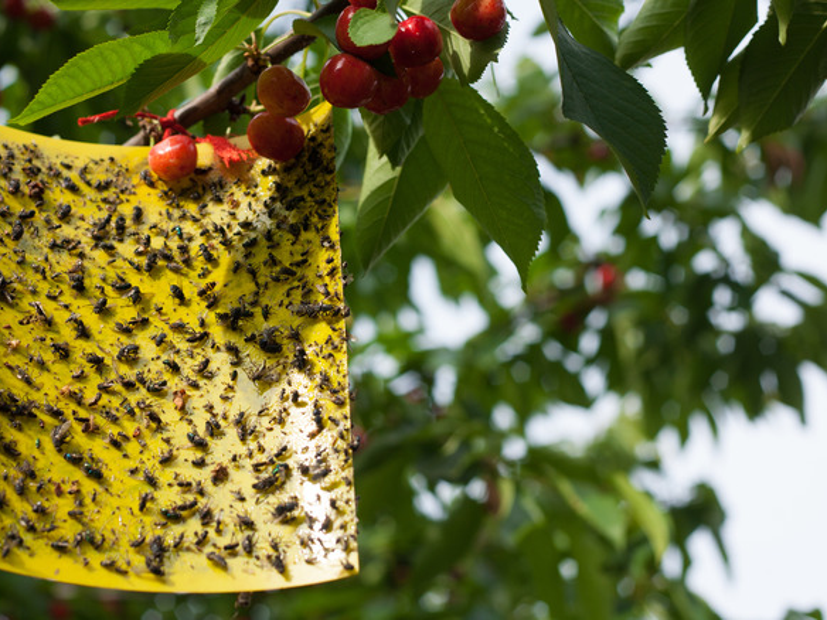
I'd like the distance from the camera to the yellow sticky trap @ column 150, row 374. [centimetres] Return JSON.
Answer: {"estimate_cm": 47.0}
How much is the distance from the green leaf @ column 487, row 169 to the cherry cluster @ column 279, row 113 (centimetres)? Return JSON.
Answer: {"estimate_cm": 10.2}
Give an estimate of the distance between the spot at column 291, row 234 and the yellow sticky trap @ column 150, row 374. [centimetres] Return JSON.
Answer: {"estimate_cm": 8.5}
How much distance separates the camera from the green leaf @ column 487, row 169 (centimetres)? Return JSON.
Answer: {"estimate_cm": 53.6}
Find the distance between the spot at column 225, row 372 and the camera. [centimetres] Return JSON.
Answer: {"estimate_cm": 47.0}
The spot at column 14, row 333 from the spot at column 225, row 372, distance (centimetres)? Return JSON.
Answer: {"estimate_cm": 8.7}
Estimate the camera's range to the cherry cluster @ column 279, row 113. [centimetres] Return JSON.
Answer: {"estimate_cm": 50.4}
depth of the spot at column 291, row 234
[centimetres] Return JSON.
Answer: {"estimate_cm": 49.5}
